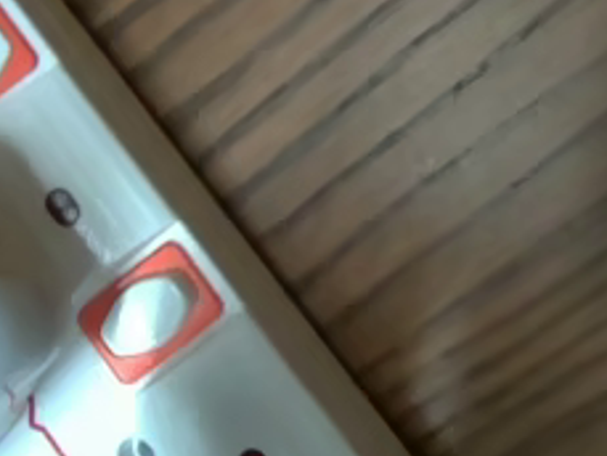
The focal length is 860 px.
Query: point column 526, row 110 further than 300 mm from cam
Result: nope
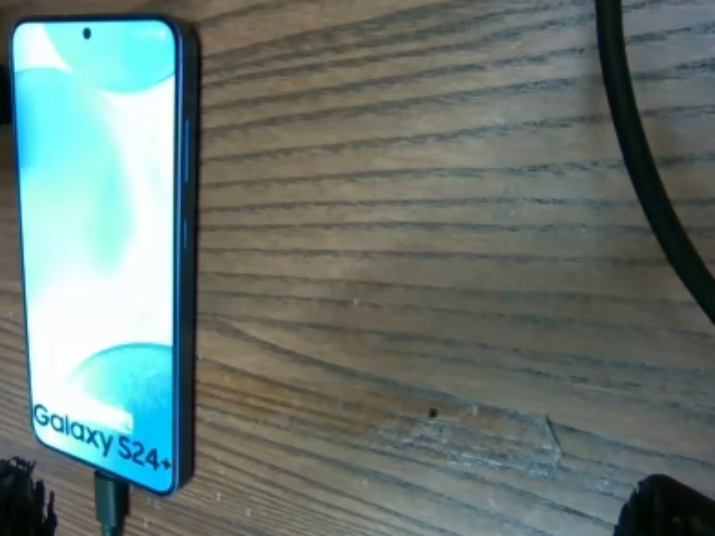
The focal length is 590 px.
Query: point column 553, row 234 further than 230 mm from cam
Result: nope
